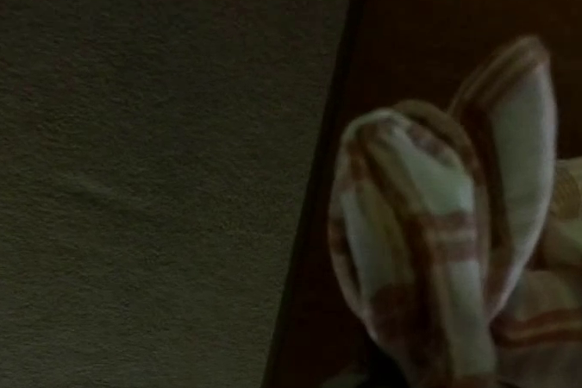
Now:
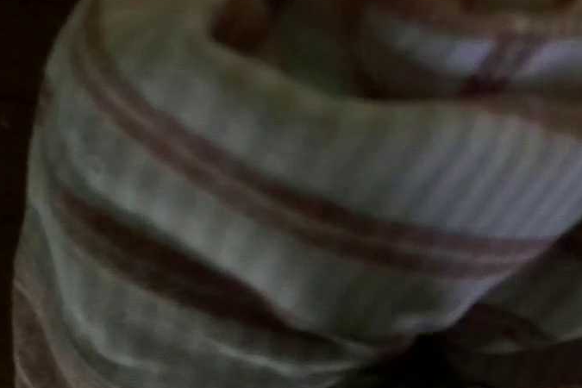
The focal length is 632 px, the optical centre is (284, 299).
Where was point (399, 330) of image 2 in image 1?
moved
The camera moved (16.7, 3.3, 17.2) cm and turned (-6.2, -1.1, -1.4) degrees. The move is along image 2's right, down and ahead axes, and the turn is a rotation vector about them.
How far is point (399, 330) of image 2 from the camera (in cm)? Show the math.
Same point in image 1: it moved, so can't triangulate
Depth by eye ≈ 13.0 cm
